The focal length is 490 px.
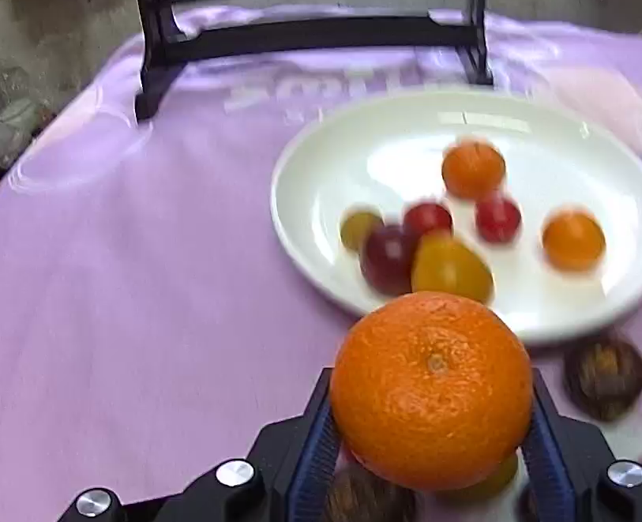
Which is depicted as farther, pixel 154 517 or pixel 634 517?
pixel 154 517

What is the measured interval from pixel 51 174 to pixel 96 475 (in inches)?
11.31

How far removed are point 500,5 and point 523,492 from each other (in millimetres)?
1109

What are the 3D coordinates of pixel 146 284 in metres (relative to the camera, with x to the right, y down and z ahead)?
(-0.112, 0.015, 0.297)

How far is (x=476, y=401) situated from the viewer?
3.42 inches

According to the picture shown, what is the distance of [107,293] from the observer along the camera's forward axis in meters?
0.29

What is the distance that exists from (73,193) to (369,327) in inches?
13.98

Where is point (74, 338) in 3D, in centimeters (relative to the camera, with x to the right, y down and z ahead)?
(-15.5, 4.6, 27.1)

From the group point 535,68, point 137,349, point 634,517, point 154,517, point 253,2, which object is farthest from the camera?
point 253,2

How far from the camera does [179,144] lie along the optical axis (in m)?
0.41

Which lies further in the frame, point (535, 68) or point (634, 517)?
point (535, 68)

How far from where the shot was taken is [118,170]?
1.271ft

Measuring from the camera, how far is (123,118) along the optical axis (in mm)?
469

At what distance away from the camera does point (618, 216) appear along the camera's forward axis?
0.932ft

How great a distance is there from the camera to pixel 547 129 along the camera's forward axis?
0.35 meters

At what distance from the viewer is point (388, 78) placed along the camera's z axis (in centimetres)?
45.9

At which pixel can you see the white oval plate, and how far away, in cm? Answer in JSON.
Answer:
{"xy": [632, 215], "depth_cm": 27.6}

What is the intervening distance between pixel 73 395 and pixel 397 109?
312 mm
